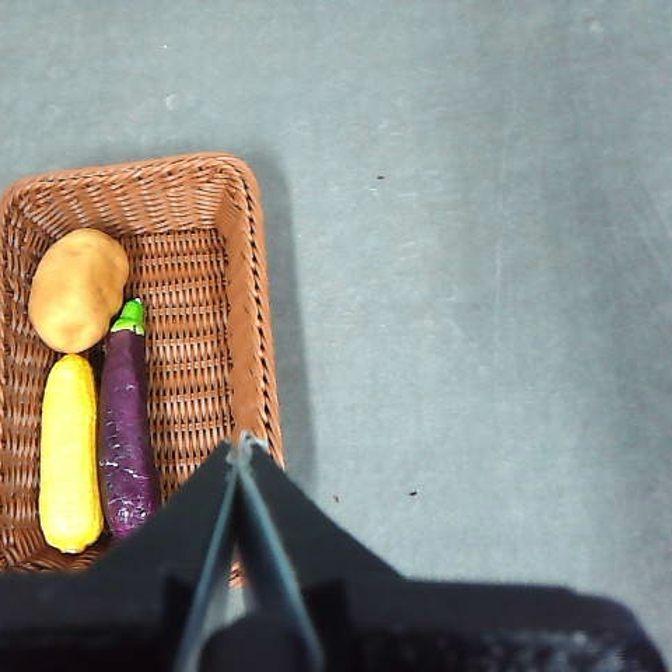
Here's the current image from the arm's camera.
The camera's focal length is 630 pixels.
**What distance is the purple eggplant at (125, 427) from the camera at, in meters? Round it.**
0.42 m

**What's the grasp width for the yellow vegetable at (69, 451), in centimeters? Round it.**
4 cm

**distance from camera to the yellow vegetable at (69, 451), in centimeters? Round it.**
42 cm

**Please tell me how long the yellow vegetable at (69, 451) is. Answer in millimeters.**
130 mm

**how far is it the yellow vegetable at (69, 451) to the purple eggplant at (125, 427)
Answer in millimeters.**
40 mm

